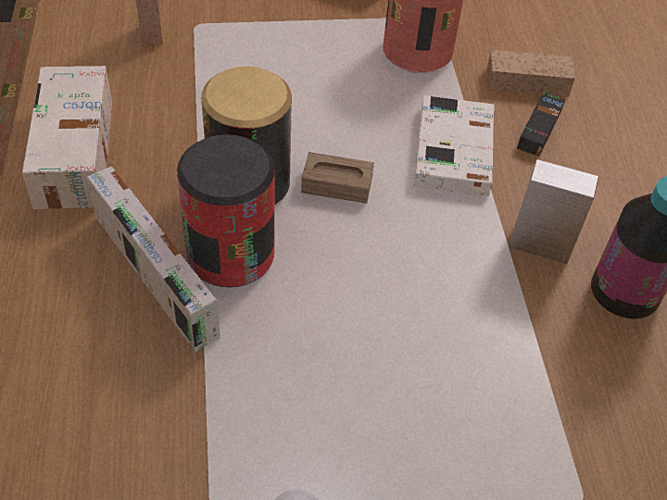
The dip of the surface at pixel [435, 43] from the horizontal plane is 90 degrees.
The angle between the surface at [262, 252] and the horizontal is 90 degrees.
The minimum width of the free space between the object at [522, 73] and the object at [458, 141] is 4 cm.
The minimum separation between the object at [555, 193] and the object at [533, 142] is 10 cm.
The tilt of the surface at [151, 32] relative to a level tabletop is 90 degrees.
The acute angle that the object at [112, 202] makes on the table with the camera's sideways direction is 54 degrees.
